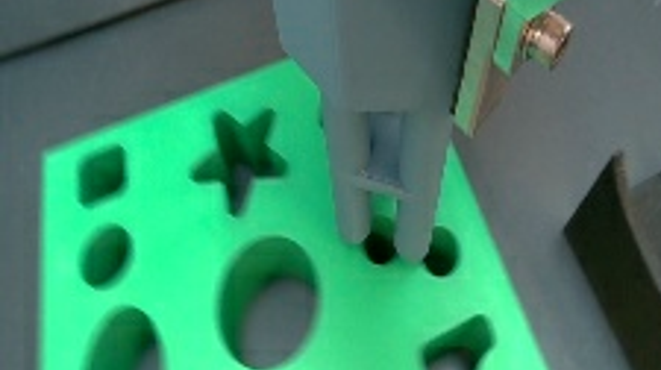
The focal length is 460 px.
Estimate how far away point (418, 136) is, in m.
0.17
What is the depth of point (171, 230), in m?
0.25
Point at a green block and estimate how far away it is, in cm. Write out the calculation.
Location: (151, 242)
Edges: (42, 276), (503, 276)
Apparent size = 503 - 42 = 461 px
Real size ≈ 24.6 cm
Depth = focal length · real size / apparent size = 460 · 24.6 / 461 = 24.5 cm
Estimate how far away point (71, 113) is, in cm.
34.8
